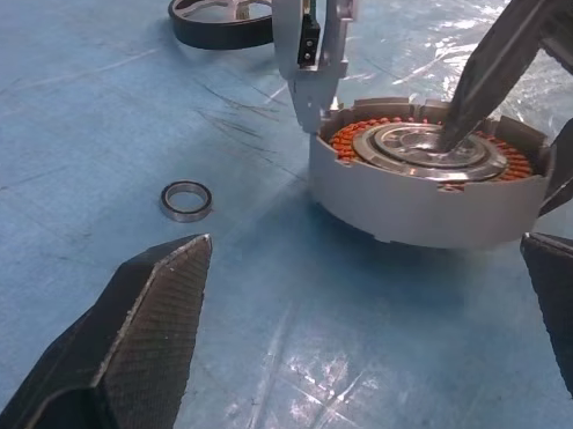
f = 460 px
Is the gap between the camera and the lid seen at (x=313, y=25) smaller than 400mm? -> Yes.
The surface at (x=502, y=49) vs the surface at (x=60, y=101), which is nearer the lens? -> The surface at (x=502, y=49).
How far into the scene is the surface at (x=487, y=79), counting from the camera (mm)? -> About 157mm.
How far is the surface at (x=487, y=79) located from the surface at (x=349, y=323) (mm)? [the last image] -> About 99mm.
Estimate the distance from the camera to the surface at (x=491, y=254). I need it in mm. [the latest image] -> About 191mm.
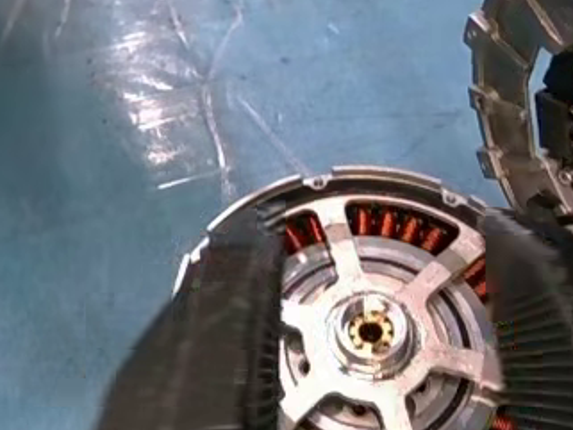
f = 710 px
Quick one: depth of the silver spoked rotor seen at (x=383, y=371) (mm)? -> About 151mm.
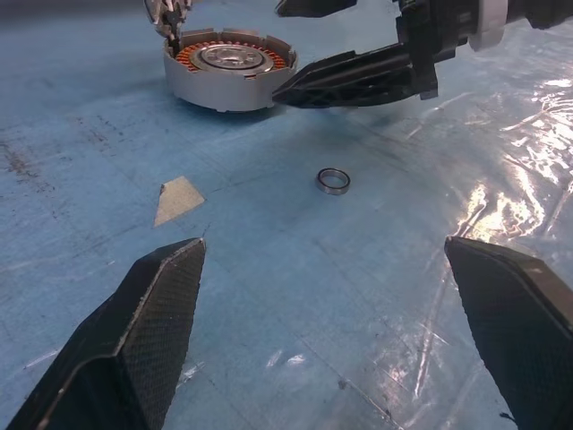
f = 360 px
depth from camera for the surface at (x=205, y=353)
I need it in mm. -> About 126mm.
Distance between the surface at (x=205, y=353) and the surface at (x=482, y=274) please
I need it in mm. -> About 94mm.
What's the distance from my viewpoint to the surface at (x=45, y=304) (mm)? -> About 134mm.
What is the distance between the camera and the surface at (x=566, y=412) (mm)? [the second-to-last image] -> About 71mm.
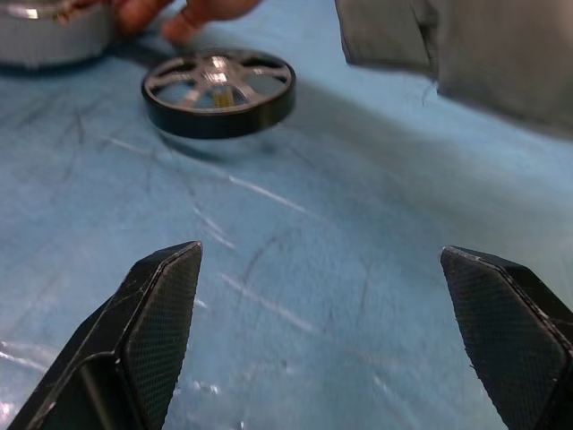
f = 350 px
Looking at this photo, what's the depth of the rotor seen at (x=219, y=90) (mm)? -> About 214mm.
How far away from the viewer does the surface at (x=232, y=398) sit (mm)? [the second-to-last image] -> About 116mm.
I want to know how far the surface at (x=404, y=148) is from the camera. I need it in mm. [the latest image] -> About 255mm.
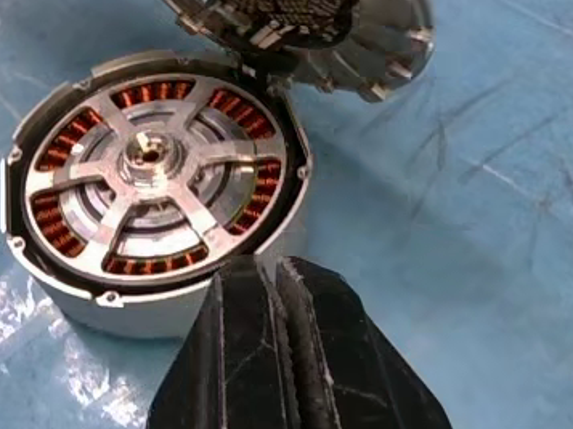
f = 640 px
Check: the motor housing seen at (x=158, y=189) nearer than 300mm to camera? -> Yes.
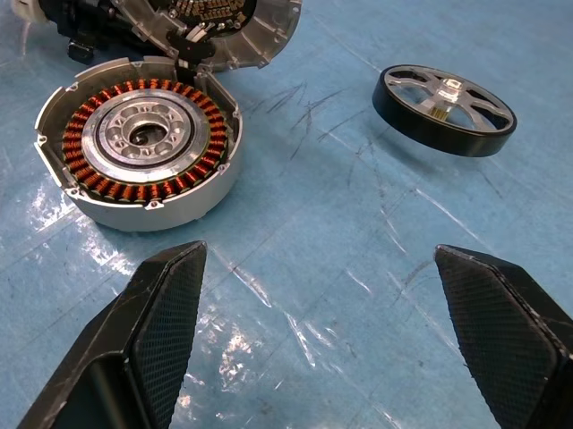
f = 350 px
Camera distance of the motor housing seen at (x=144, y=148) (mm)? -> About 165mm.
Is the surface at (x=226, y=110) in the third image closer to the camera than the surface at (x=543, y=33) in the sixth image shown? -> Yes.
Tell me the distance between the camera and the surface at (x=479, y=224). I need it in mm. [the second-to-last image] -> About 205mm.
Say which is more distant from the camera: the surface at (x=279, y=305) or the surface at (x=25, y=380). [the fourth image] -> The surface at (x=279, y=305).
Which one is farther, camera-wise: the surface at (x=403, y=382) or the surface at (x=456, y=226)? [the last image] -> The surface at (x=456, y=226).
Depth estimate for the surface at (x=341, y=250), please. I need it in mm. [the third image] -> About 168mm.
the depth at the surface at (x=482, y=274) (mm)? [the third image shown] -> About 84mm.
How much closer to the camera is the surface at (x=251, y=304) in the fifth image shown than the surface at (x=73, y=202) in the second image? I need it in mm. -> 136mm.
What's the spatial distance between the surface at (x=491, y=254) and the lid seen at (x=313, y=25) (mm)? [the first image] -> About 121mm.
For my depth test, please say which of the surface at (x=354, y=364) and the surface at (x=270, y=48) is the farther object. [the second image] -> The surface at (x=270, y=48).
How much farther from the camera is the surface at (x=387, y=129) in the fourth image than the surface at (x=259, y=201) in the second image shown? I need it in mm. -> 90mm.
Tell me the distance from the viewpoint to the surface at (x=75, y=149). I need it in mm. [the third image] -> About 206mm.
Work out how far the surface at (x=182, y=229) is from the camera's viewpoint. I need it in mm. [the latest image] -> About 177mm.
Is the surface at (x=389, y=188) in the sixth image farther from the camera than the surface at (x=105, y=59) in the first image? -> No.
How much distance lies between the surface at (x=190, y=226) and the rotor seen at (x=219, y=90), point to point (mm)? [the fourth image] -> About 94mm.
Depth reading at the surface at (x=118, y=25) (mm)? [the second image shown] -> About 262mm.
